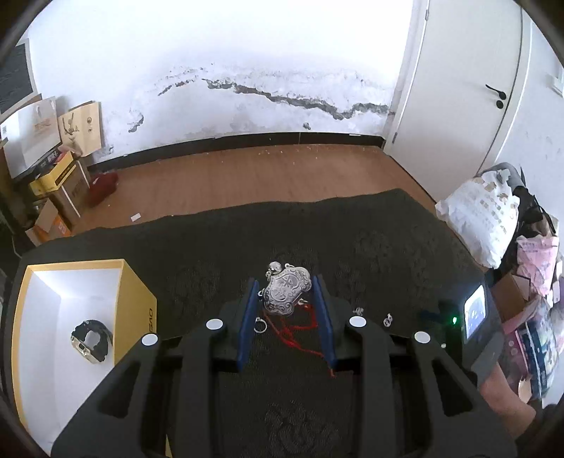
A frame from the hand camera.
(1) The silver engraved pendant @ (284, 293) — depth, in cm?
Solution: around 11.5 cm
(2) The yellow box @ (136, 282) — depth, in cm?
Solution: around 21.9 cm
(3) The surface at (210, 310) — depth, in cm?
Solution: around 28.1 cm
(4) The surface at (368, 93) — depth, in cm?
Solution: around 137.8 cm
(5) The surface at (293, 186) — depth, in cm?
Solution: around 123.5 cm
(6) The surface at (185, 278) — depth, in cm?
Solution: around 31.1 cm
